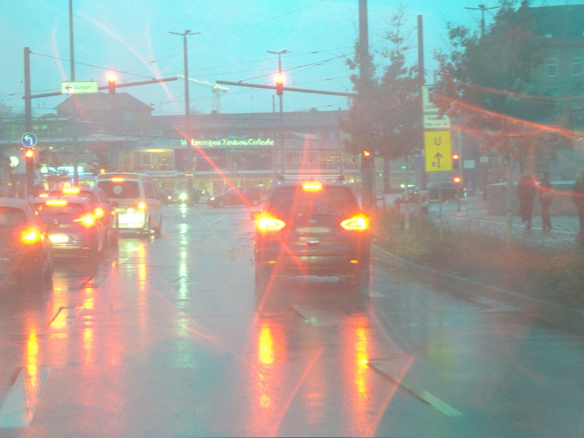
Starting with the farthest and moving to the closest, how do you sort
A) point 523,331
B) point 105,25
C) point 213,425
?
point 105,25 > point 523,331 > point 213,425

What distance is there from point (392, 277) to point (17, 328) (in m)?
10.3

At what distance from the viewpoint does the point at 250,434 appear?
26.3 feet

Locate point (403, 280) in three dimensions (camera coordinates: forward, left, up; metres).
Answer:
(26.94, -2.41, -1.32)

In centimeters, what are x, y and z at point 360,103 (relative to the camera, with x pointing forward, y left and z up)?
(2690, -147, 247)

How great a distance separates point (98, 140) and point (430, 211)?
87.8 feet

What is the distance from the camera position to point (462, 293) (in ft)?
87.8

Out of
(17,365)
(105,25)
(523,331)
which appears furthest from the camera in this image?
(105,25)

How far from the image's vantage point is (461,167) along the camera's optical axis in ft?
88.1

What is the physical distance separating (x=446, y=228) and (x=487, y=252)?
522cm

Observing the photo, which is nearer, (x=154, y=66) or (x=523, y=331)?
(x=523, y=331)

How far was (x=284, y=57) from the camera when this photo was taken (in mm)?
26913

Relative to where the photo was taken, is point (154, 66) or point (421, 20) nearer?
point (421, 20)

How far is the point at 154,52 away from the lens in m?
51.1

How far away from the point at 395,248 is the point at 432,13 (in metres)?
5.04

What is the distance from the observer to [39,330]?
18.9 meters

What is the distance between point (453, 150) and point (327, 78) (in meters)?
3.11

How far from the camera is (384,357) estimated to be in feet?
88.2

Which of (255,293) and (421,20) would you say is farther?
(421,20)

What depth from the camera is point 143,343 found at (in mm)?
51486

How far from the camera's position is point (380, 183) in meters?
27.0

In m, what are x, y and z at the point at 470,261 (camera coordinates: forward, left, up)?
(26.75, -3.82, -0.90)

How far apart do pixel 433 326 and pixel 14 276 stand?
10808mm
